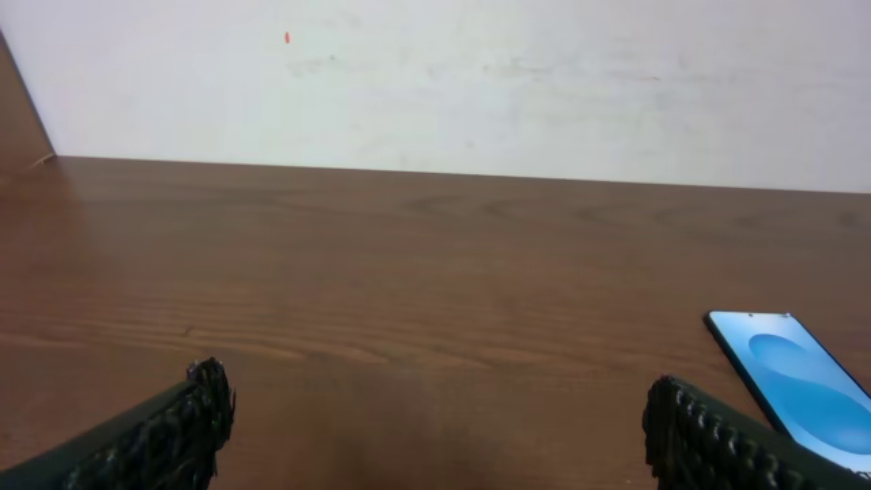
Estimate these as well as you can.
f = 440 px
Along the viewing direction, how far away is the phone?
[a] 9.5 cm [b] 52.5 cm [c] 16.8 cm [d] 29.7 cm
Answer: [d] 29.7 cm
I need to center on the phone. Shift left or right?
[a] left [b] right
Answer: [b] right
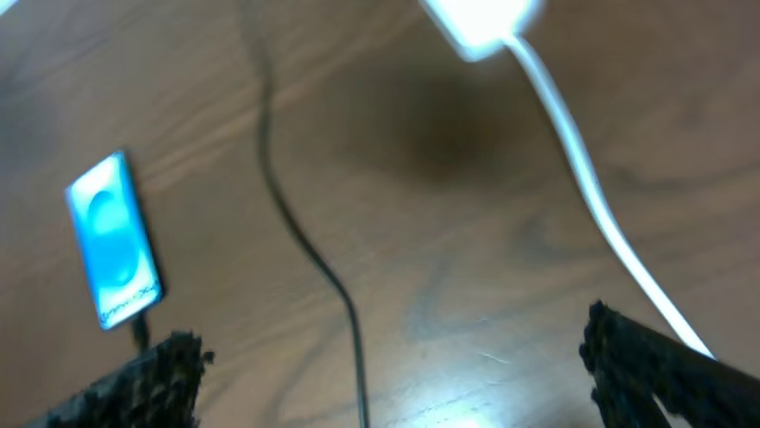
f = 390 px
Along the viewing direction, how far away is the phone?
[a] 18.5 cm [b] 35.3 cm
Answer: [b] 35.3 cm
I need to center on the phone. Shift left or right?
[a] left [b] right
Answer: [a] left
